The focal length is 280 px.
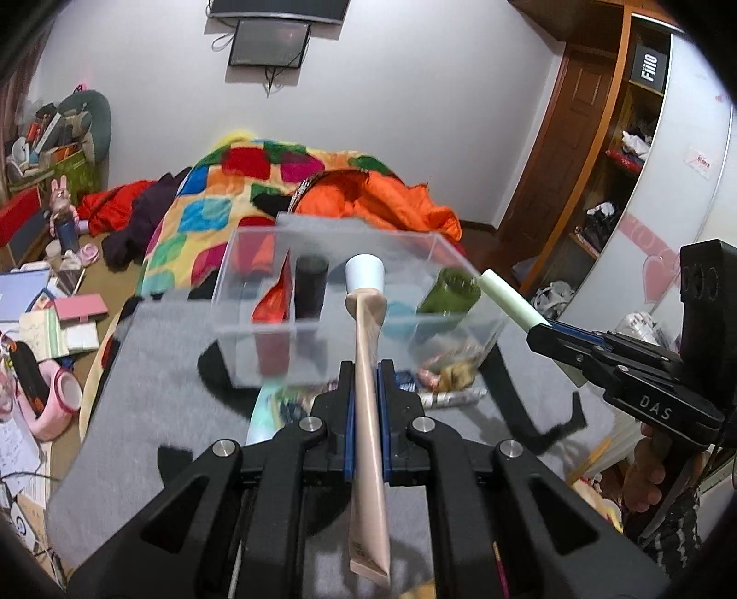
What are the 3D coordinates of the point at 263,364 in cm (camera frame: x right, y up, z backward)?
(-8.2, -5.2, -20.5)

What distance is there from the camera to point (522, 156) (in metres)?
2.007

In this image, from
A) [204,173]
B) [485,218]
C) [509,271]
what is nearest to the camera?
[204,173]

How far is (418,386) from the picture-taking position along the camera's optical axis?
24.8cm

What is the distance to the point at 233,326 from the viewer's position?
0.174m

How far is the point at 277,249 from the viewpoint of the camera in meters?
0.315

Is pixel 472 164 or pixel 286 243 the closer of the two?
pixel 286 243

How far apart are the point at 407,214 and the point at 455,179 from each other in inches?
70.29

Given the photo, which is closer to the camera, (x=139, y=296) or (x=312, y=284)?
(x=312, y=284)

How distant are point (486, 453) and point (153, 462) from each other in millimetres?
214

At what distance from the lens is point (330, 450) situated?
0.240ft

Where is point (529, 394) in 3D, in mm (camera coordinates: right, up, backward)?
(180, -108, -267)

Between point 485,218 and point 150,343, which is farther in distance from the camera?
point 485,218

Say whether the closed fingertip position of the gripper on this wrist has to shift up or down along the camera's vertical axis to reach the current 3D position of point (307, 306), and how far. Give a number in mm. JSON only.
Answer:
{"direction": "up", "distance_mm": 28}

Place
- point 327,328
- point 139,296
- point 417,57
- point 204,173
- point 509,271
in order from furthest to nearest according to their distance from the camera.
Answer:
point 509,271 → point 417,57 → point 204,173 → point 139,296 → point 327,328

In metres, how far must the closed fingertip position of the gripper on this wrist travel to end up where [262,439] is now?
0.102

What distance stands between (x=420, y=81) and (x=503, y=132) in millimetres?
855

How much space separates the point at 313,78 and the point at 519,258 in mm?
2077

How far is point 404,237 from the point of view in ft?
1.153

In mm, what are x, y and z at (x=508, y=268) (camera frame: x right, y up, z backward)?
(1080, 227, -1999)

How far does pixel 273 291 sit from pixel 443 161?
2044mm

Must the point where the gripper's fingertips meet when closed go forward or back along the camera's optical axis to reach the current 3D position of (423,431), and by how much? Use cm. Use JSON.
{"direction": "back", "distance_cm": 5.5}

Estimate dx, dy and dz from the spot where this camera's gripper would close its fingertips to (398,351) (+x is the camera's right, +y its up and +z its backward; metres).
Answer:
(0.025, -0.011, -0.107)

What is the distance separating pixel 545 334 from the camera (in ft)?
0.495

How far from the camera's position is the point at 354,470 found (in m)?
0.074

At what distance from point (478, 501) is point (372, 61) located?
1.875m

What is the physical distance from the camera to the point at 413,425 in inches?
3.10
